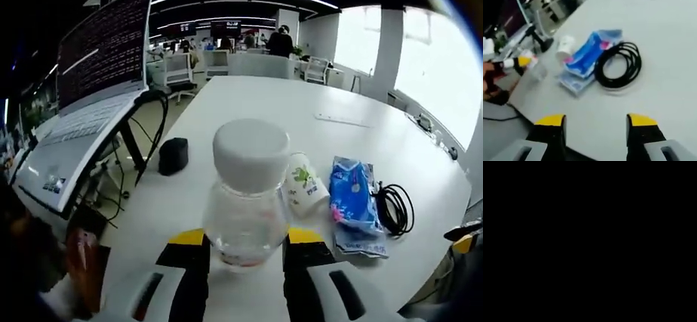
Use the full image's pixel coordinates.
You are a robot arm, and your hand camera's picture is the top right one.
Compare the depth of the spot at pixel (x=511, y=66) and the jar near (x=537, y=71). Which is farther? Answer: the jar near (x=537, y=71)
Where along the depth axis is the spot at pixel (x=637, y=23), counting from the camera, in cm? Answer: 32.8 cm
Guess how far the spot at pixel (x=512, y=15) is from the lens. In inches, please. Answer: 20.0 in
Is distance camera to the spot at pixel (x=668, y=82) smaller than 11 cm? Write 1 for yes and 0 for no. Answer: 0
